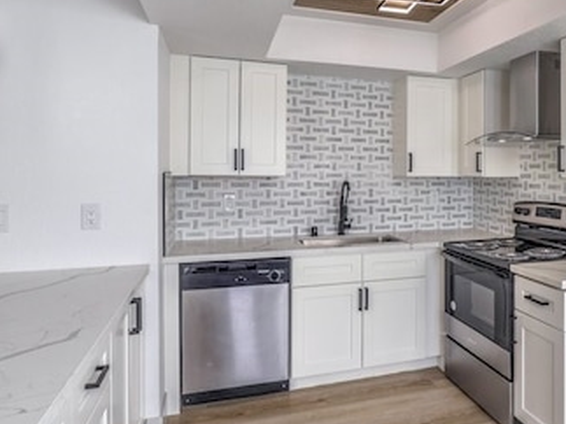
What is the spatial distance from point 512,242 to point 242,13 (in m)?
2.28

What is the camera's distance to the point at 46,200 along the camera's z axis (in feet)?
8.49

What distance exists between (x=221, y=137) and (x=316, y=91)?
0.84 m

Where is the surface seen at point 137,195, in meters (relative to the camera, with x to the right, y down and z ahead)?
(-0.69, -0.10, 2.63)

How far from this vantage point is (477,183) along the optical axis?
3898mm

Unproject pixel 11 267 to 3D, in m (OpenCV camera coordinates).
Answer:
(-1.21, 0.24, 2.58)

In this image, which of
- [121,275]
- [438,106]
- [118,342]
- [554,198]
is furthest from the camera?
[438,106]

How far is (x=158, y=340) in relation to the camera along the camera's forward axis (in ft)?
9.13

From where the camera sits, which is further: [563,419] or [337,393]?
[337,393]

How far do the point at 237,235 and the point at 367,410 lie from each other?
1.51m

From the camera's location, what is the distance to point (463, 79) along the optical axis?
3438 mm

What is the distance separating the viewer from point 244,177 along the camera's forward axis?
3645 mm

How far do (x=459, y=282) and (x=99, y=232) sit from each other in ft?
6.86

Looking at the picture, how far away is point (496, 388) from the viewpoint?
8.47 feet

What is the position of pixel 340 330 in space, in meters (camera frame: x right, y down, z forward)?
(0.41, 0.78, 3.24)

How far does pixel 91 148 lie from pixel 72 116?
0.17 m

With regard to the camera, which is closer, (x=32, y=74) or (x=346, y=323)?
(x=32, y=74)

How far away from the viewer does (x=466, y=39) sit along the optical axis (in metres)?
2.88

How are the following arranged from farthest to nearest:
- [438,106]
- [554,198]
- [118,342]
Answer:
[438,106] → [554,198] → [118,342]

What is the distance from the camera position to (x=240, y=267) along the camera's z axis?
3090mm

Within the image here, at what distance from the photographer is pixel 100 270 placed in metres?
2.57

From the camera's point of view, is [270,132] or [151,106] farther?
[270,132]

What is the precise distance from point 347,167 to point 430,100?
2.73ft
